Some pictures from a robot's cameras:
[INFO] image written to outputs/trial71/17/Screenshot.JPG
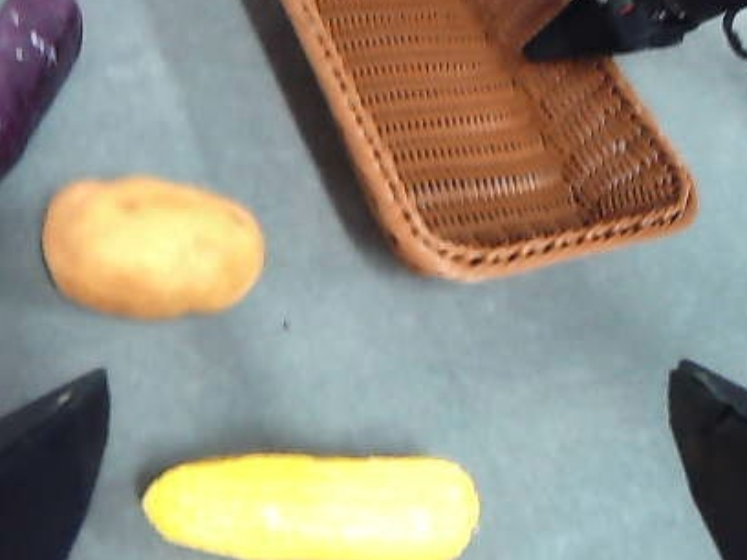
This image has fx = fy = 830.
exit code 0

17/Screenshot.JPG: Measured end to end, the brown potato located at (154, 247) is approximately 9 centimeters.
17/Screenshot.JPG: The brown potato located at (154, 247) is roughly 6 centimeters across.
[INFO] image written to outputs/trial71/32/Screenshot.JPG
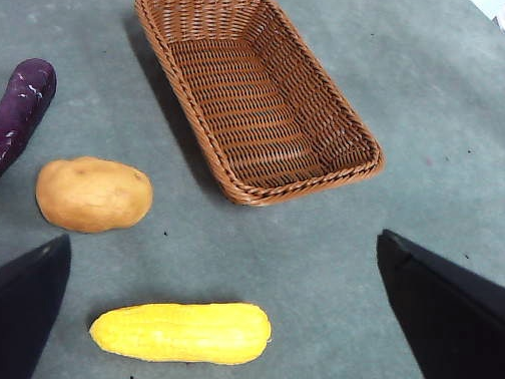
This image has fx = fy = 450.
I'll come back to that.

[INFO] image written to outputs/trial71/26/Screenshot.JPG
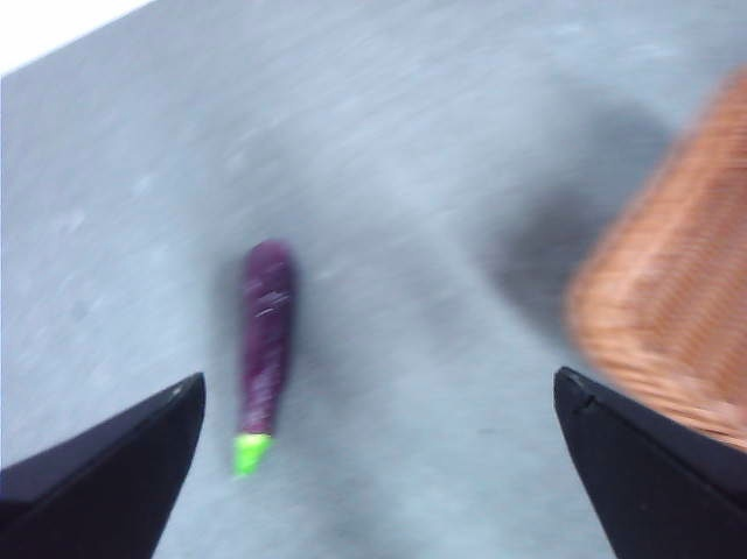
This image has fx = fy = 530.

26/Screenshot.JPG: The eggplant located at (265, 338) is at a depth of 38 centimeters.
